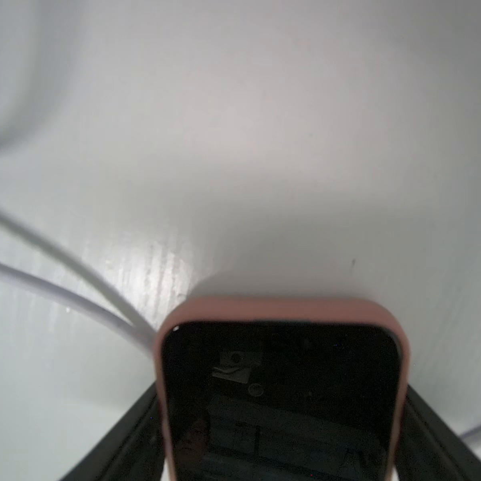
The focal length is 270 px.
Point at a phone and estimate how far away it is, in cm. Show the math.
Pixel: (280, 395)
Edge pixels: (156, 388), (407, 388)
Size in pixels = 407 - 156 = 251 px
True size ≈ 7.4 cm
Distance = focal length * true size / size in pixels = 270 * 7.4 / 251 = 8.0 cm
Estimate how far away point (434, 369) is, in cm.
9.5
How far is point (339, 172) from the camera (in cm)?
7.9
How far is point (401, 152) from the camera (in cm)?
7.8
